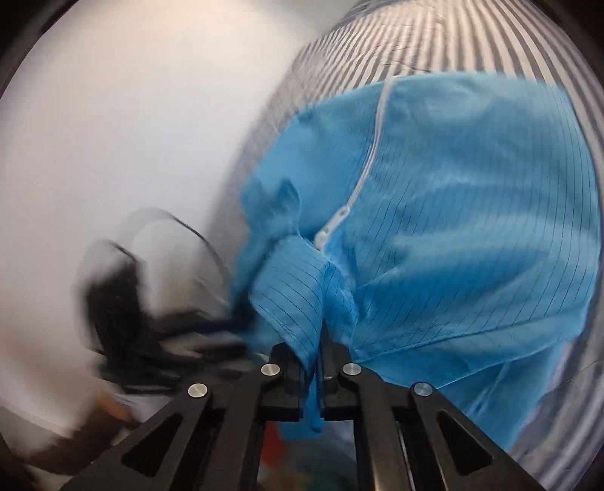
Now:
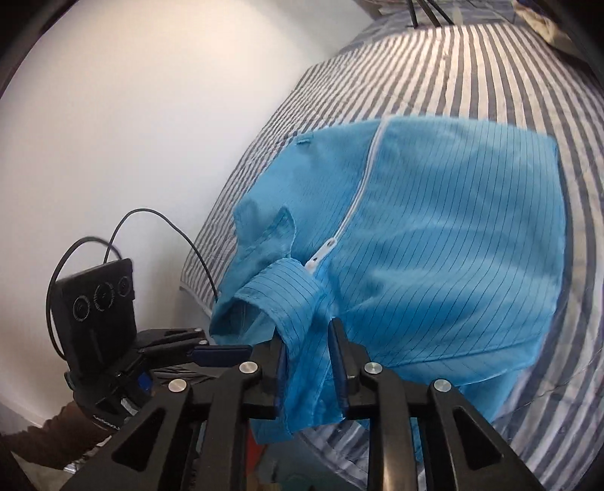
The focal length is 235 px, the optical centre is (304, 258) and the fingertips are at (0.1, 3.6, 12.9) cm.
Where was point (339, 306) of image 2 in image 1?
[356, 280]
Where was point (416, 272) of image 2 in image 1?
[445, 236]
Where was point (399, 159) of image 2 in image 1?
[410, 119]
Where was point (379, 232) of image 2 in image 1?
[397, 196]
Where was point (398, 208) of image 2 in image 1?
[415, 169]
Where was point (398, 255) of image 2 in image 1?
[421, 218]
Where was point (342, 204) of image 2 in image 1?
[352, 171]
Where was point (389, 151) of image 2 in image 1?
[398, 111]
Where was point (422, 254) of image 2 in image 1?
[448, 215]
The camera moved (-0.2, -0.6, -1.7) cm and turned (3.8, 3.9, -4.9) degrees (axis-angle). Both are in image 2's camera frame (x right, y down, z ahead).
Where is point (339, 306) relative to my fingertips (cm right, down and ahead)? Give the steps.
Match in image 1: (356, 280)
Lens distortion: small
With the camera's turn undone = (356, 280) rotated by (-3.8, -3.9, 4.9) degrees = (337, 299)
Parallax in y = 299 - 306 = -7 px, too small to triangulate
Depth by eye ≈ 15.0 cm
Right of the camera = (x - centre x) × depth / focal length = (339 - 304) × 15.0 / 235 = 2.2 cm
Down from the camera = (y - centre y) × depth / focal length = (306 - 258) × 15.0 / 235 = 3.1 cm
Offset = (right, down, depth) - fingertips = (2.2, 3.1, 15.0) - (0.1, 3.6, 12.9) = (2.1, -0.5, 2.1) cm
Between the fingers? no
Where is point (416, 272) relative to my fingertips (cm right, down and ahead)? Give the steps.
Match in image 1: (445, 236)
Lens distortion: too large to triangulate
Depth by eye ≈ 11.6 cm
Right of the camera ≈ 6.1 cm
Down from the camera ≈ 0.8 cm
Offset = (right, down, depth) - fingertips = (6.1, 0.8, 11.6) - (0.1, 3.6, 12.9) = (6.0, -2.8, -1.3) cm
Between the fingers? no
